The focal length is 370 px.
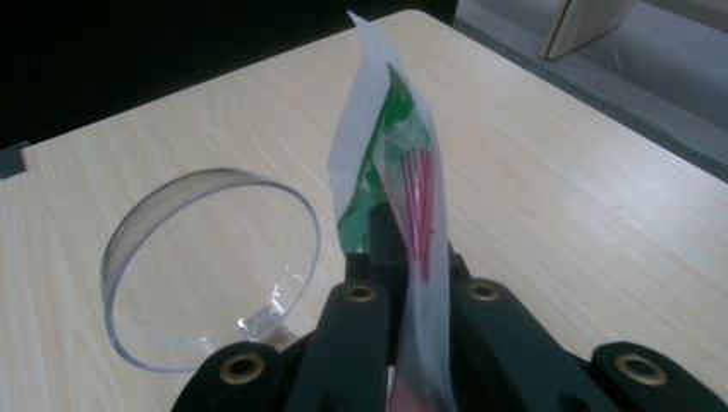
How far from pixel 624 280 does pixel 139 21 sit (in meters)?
0.680

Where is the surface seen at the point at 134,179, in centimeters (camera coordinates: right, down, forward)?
(-22.1, -2.6, 35.8)

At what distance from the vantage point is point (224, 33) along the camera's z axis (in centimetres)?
62.2

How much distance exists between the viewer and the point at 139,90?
23.91 inches

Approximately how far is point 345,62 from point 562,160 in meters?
0.280

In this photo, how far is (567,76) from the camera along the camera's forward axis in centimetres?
148.2

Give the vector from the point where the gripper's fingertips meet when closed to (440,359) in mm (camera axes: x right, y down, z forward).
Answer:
(6, 23, -42)

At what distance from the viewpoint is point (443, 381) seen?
2.74 inches

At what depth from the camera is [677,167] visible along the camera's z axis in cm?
36.7

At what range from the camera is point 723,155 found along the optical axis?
122.2 cm

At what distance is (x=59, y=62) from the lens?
0.531m

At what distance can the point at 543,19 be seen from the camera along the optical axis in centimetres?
174.0

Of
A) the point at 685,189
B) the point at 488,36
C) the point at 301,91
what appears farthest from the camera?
the point at 488,36

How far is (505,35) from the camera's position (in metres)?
1.670

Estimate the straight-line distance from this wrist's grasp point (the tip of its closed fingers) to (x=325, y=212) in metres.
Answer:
0.225

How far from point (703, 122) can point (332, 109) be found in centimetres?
154.5

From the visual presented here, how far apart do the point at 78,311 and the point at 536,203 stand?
38.6 cm

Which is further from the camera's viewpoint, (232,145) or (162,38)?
(162,38)

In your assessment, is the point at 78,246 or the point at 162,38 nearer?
the point at 78,246

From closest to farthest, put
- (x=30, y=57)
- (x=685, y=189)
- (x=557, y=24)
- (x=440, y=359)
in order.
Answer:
(x=440, y=359) < (x=685, y=189) < (x=30, y=57) < (x=557, y=24)

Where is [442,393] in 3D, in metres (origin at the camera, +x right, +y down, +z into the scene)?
(0.015, 0.035, 0.069)

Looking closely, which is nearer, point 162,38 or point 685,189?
point 685,189

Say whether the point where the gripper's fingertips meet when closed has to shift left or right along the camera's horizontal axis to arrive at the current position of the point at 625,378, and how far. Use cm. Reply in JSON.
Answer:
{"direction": "right", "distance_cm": 2.9}

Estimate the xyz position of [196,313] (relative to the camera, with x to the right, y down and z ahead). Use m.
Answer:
(-0.124, 0.080, 0.277)

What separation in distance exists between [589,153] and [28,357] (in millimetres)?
504

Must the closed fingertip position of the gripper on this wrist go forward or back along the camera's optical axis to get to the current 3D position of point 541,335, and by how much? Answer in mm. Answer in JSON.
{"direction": "back", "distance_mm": 54}

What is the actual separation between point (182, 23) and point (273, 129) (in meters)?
0.330
